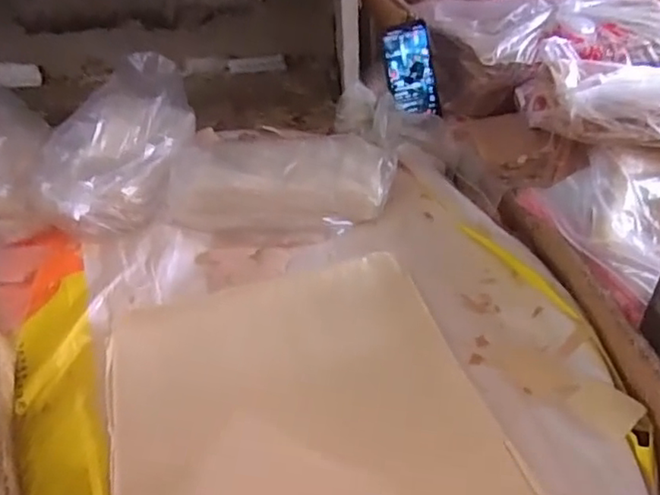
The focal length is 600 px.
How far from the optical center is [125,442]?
54.1 centimetres

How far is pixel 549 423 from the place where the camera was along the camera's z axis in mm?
533

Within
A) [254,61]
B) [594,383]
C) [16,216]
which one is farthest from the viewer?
[254,61]

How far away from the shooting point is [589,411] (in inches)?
20.97

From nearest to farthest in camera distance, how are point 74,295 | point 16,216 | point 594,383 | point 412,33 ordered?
point 594,383 → point 74,295 → point 16,216 → point 412,33

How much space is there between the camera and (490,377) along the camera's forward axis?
23.03 inches

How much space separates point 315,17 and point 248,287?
2.577ft

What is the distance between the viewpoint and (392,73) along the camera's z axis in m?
0.94

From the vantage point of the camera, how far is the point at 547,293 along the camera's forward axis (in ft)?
2.22

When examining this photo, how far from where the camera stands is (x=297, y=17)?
127.8cm

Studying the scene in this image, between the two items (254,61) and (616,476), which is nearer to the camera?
(616,476)

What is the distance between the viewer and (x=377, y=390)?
572 millimetres

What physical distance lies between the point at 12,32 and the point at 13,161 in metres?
0.55

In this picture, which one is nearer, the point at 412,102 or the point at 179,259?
the point at 179,259

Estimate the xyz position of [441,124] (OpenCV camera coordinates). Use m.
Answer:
(0.177, -0.194, 0.947)

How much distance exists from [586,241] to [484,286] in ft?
0.42

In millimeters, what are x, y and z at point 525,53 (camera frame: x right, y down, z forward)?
(297, -294, 904)

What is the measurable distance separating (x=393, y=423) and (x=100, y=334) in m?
0.33

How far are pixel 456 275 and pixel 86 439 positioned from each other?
43.6cm

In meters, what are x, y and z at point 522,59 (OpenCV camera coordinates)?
(0.291, -0.283, 0.898)

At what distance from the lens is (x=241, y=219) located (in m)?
0.79

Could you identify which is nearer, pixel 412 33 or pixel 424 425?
pixel 424 425

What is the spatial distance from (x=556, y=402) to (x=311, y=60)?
90.2 centimetres
